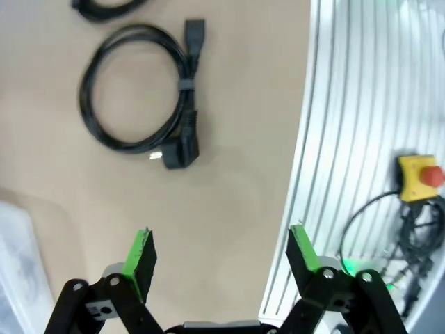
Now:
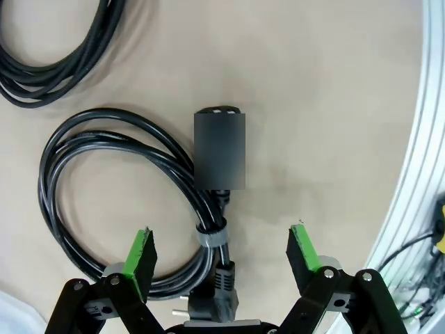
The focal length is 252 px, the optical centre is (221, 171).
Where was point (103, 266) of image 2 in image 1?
[108, 137]
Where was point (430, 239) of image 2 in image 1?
[396, 197]
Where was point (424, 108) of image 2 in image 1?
[363, 72]
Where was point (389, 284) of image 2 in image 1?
[363, 249]
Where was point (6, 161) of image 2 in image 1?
[63, 65]
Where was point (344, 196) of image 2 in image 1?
[268, 75]
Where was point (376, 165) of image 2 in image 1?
[287, 57]
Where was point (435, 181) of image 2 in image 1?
[388, 137]
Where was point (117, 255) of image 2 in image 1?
[121, 125]
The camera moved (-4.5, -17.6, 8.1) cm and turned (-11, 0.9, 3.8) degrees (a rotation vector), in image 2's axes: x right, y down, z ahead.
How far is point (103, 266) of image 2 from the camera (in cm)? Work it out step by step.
Match in image 1: (108, 137)
Lens distortion: too large to triangulate
Estimated depth: about 20.1 cm
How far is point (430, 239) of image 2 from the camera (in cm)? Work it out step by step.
Match in image 1: (396, 197)
Lens distortion: too large to triangulate
Estimated depth: about 34.5 cm
